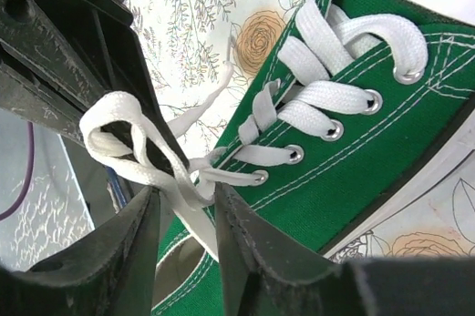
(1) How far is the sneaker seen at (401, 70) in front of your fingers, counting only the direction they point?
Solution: 24mm forward.
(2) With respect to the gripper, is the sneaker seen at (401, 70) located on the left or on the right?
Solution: Looks like right.
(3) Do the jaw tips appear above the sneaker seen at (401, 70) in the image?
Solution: No.
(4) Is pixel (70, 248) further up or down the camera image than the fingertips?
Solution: Pixel (70, 248) is further down in the camera image.
